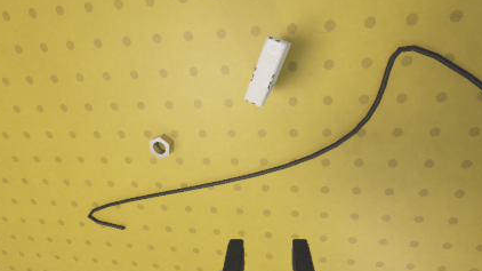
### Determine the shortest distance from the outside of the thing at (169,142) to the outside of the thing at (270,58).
approximately 84 mm

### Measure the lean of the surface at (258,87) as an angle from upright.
approximately 90 deg

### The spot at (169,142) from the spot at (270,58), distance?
approximately 117 mm

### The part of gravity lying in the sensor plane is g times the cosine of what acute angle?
approximately 67 deg

